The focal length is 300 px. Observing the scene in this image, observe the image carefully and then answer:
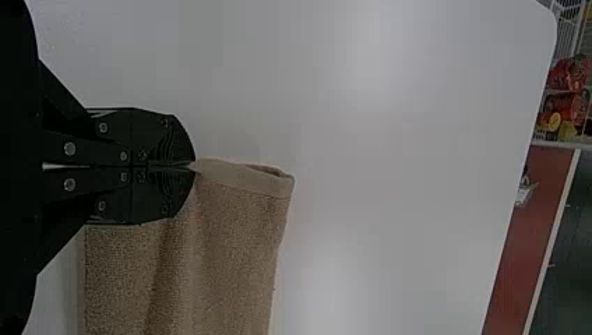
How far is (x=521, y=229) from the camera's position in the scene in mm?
2167

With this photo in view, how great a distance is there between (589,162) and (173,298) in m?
3.38

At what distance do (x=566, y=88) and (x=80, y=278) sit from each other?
1547 millimetres

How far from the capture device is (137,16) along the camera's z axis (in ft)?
0.66

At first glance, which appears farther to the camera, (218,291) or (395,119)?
(395,119)

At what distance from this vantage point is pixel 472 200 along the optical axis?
41.5 centimetres

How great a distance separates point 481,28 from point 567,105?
117.1cm

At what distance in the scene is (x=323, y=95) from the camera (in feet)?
0.91

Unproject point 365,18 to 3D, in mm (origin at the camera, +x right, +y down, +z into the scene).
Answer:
(65, -139, 283)

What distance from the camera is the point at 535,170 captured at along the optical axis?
2112 mm

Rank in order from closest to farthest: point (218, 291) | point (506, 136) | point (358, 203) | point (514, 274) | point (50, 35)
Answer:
point (50, 35) < point (218, 291) < point (358, 203) < point (506, 136) < point (514, 274)

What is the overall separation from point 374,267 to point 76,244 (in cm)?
29.1

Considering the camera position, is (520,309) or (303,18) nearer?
(303,18)

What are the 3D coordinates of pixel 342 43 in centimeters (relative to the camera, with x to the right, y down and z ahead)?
(4.3, -11.2, 27.7)

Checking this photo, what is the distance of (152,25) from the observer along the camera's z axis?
207 millimetres

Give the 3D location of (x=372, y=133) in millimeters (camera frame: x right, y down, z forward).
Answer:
(78, -34, 312)

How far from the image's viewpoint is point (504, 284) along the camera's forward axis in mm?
2203

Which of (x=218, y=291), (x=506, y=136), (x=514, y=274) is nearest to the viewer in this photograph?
(x=218, y=291)

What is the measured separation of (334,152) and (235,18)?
0.15m

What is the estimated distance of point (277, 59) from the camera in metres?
0.25

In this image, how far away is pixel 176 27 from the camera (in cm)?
21.4

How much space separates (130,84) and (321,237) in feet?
0.71

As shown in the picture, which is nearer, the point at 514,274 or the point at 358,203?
the point at 358,203
